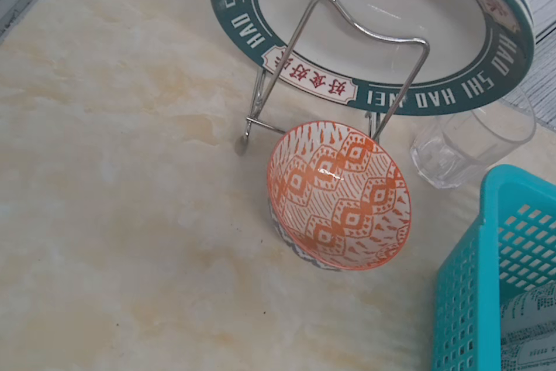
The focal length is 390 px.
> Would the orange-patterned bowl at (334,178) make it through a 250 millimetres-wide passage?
Yes.
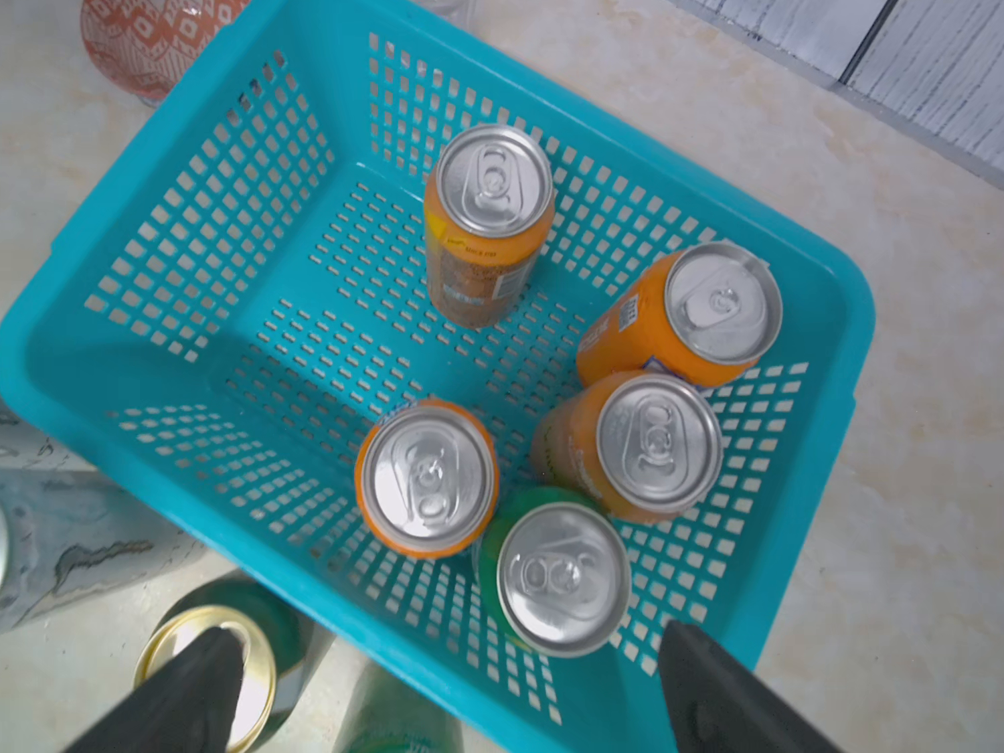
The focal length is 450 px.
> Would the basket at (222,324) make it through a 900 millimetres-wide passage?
Yes.
